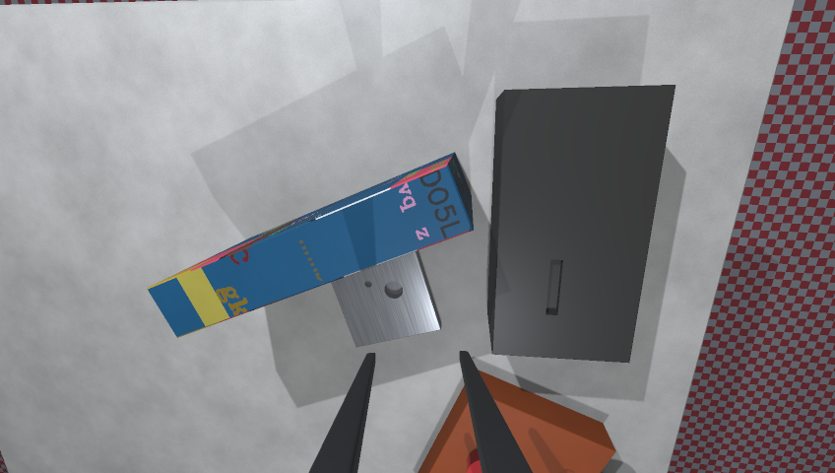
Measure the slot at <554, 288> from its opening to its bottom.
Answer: 0.2 inches
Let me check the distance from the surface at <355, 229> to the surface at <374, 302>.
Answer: 5.0 inches
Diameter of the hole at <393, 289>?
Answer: 0.6 inches
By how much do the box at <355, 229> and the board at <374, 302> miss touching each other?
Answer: 0.3 inches
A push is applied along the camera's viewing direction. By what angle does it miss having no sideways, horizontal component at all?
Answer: 18°
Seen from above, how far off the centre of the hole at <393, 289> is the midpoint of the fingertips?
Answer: 1.5 inches
